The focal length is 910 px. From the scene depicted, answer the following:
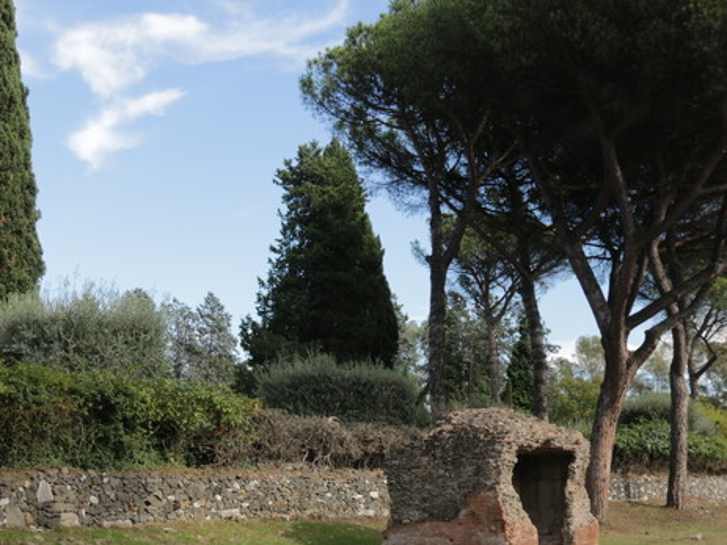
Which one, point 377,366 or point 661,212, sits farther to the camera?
point 377,366

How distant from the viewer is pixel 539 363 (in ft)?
98.8

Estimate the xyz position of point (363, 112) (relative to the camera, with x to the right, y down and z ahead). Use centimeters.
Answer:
(0, -516, 2989)

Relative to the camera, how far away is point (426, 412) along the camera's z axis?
32049mm

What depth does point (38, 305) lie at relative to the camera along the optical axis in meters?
21.6

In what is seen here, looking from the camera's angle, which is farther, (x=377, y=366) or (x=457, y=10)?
(x=377, y=366)

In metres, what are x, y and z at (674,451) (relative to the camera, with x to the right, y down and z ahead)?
(10.78, 6.22, 31.28)

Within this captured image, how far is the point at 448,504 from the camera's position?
17.8 meters

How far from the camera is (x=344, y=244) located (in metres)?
38.5

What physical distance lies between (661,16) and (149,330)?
14349mm

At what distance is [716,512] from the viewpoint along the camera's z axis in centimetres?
3415

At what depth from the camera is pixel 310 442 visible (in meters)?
23.2

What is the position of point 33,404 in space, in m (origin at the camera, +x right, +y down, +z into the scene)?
(-5.87, 2.36, 16.13)

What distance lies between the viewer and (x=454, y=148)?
1157 inches

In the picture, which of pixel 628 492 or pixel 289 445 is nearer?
pixel 289 445

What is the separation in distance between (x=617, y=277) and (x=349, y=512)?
35.4ft

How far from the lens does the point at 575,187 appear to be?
26943mm

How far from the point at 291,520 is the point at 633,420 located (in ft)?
87.7

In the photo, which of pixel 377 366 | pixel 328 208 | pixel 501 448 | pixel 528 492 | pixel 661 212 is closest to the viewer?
pixel 501 448

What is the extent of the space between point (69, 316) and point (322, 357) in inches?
396

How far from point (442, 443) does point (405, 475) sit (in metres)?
1.02

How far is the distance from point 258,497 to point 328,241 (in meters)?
19.1

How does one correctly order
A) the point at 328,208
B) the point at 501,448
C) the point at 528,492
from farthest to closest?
the point at 328,208 → the point at 528,492 → the point at 501,448
